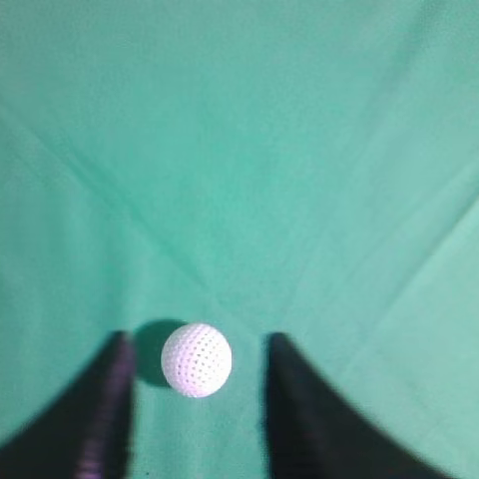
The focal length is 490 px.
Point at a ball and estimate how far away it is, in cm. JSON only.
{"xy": [198, 353], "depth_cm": 27.0}
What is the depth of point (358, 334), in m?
0.305
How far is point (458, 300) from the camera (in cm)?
30.6
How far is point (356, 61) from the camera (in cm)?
31.8
